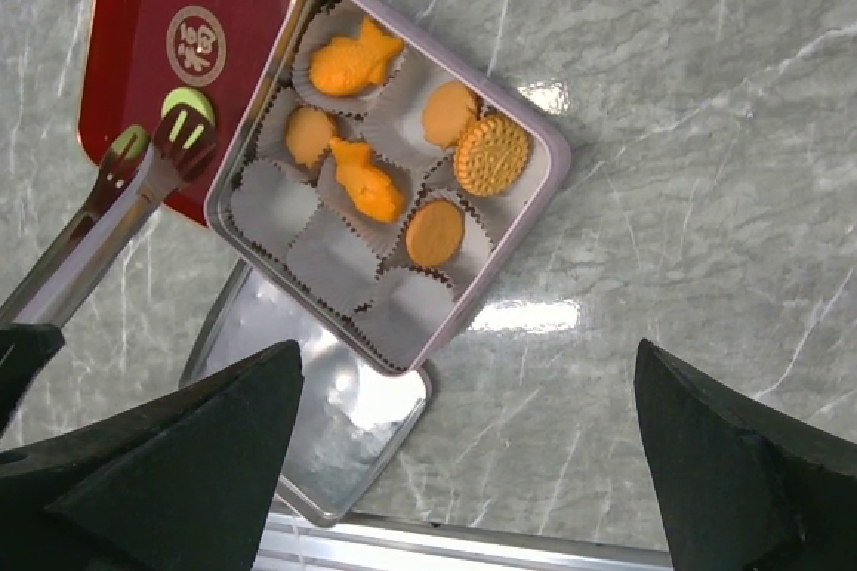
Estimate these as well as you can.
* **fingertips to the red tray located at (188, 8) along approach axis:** 0.343 m
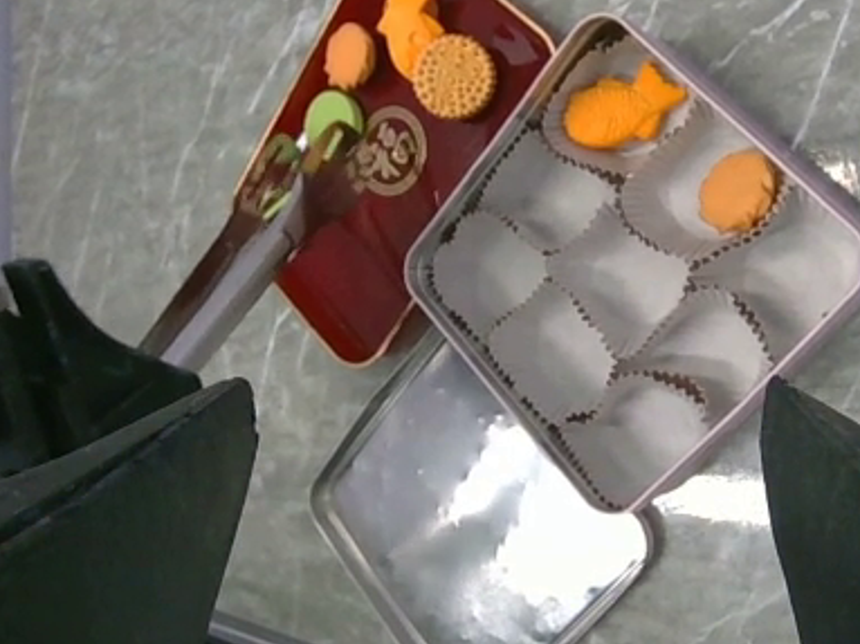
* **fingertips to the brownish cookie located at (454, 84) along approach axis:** 0.333 m
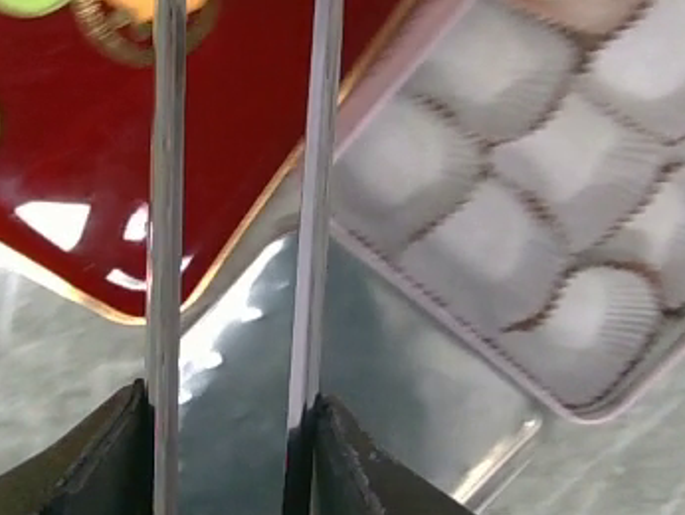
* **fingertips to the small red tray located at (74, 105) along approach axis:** 0.189 m
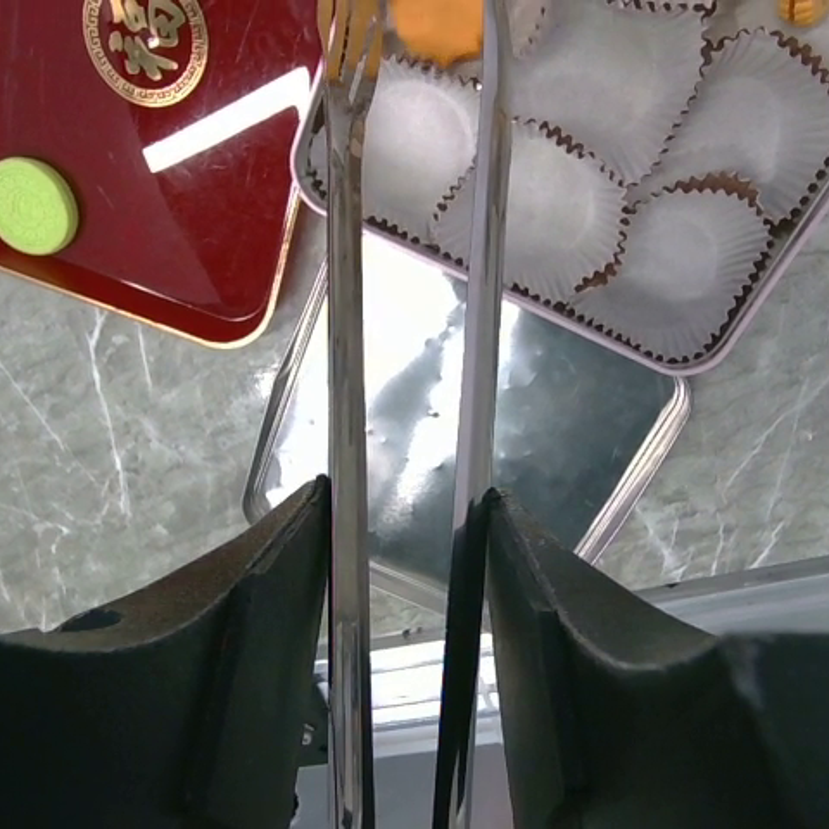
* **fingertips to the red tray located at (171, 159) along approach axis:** 0.203 m
